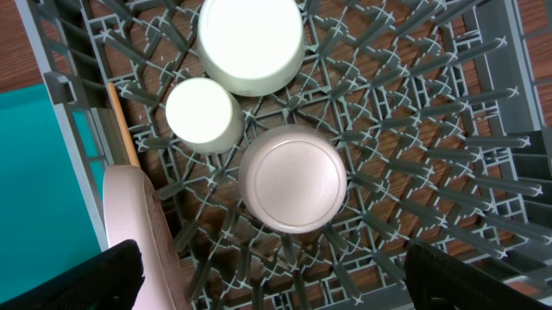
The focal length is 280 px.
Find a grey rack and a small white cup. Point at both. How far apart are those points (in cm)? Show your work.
Grey rack: pixel (405, 102), depth ≈ 34.5 cm
Small white cup: pixel (202, 108), depth ≈ 23.9 cm
Gap across the image ≈ 22.6 cm
Depth gap = 34.5 − 23.9 = 10.6 cm
Straight-line distance = √(gap across the image² + depth gap²) = √(22.6² + 10.6²) = 25.0 cm
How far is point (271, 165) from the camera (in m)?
0.264
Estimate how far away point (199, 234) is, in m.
0.349
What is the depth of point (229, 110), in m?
0.242
